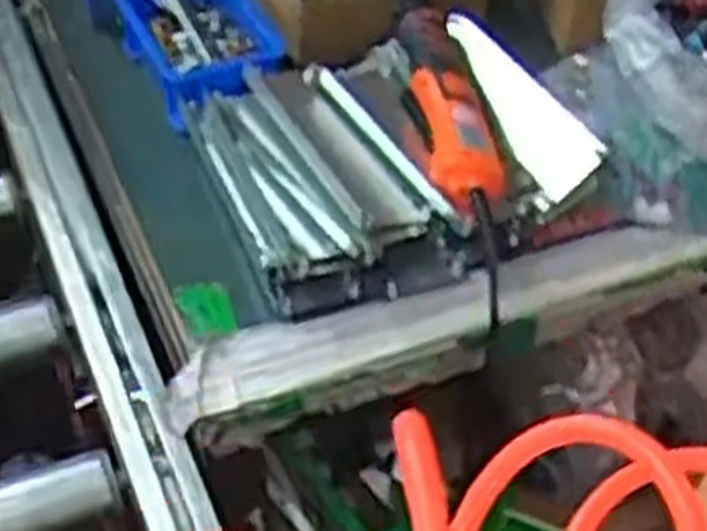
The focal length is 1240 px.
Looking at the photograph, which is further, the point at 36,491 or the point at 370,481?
the point at 370,481

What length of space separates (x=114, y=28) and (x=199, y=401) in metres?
0.491

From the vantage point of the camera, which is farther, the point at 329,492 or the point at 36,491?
the point at 329,492

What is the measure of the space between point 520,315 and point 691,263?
5.33 inches

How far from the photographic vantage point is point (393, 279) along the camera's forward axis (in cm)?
83.4

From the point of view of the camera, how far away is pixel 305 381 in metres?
0.792

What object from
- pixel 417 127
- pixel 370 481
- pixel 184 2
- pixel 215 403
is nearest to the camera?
pixel 215 403

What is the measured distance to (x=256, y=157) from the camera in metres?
0.870

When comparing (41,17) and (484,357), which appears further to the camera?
(41,17)

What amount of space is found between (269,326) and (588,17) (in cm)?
41.2

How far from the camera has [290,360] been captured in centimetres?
79.8

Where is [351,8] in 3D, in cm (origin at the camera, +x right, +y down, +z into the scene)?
(-0.2, -21.4, 103.5)

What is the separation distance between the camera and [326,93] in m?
0.914

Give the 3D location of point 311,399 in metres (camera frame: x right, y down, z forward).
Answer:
(-0.027, 0.087, 0.803)

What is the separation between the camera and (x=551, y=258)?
862 mm

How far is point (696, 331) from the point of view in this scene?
1.182 metres

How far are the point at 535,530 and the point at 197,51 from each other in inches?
20.73

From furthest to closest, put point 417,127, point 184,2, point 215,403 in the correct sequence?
1. point 184,2
2. point 417,127
3. point 215,403

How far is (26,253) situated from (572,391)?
0.506 meters

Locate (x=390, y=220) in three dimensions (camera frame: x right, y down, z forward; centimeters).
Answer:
(2.4, -2.9, 81.4)

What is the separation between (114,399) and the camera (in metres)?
0.821

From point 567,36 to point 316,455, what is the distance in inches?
16.24

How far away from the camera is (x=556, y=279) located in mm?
835
